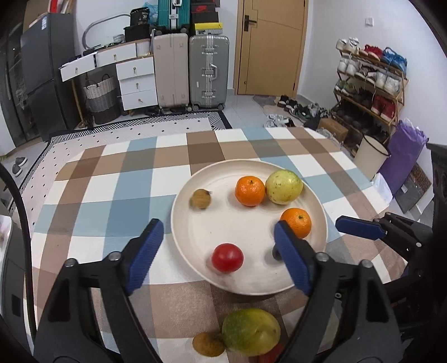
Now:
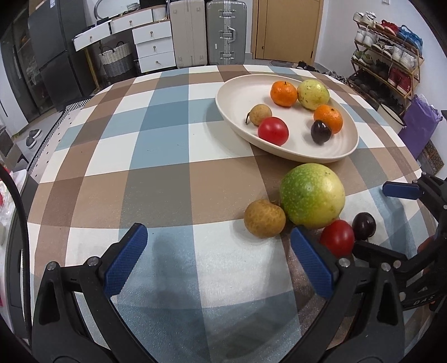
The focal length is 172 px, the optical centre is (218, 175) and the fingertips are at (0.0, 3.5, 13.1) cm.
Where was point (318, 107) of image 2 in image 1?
[286, 210]
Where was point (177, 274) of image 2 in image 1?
out of view
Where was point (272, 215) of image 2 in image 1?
[211, 350]
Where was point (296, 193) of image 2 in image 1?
[235, 338]
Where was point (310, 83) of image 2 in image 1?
[280, 179]
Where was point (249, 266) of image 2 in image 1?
out of view
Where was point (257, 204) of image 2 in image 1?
[200, 341]
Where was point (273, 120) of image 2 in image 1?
[228, 247]
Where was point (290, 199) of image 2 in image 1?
[229, 340]
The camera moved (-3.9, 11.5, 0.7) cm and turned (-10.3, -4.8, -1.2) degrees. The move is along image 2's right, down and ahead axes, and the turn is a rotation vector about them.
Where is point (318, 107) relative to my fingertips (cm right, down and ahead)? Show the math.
Match in image 1: (286, 210)
Lens distortion: too large to triangulate
Depth by eye ≈ 20.8 cm
Right of the camera ≈ 14.7 cm
Down from the camera ≈ -10.0 cm
From the fingertips = (right, down, depth) - fingertips = (14.7, -10.0, 20.8) - (0.0, 3.5, 13.1) = (14.7, -13.5, 7.7) cm
Would closing now pinch that exact spot? no
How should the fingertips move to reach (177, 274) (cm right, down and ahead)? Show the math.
Match in image 1: out of view, so can't triangulate
Depth by eye ≈ 12.0 cm
Right of the camera ≈ -3.3 cm
Down from the camera ≈ 8.1 cm
From the fingertips = (right, down, depth) - fingertips = (-3.3, 8.1, 12.0) - (0.0, 3.5, 13.1) = (-3.3, 4.6, -1.1) cm
Would closing now pinch that exact spot? no
